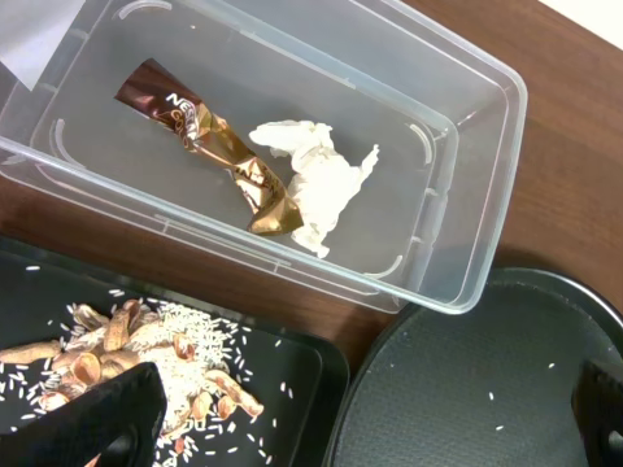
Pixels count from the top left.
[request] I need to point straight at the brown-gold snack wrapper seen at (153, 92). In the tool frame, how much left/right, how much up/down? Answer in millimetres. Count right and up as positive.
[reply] (-145, 35)
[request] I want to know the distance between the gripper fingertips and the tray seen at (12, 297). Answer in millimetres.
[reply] 288
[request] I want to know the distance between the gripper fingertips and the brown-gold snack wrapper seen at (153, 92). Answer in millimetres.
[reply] 265
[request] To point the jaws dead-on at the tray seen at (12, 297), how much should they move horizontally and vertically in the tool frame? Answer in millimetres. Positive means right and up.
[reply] (-231, -82)
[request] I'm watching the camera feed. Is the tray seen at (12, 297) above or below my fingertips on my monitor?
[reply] above
